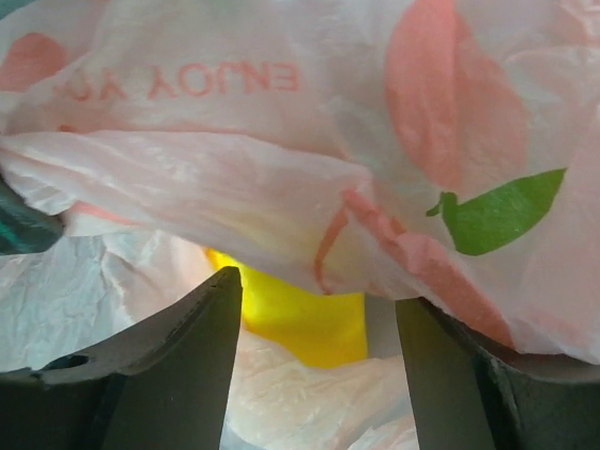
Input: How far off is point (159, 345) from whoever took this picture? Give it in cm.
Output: The depth is 8.5 cm.
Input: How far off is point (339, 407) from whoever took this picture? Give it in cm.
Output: The depth is 18.0 cm.
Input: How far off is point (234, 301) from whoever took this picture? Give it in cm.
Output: The depth is 13.7 cm.
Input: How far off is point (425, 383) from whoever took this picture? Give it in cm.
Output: The depth is 10.7 cm.
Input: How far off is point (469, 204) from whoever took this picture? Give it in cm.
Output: The depth is 19.4 cm.
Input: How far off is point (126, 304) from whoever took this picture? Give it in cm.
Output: The depth is 19.5 cm.
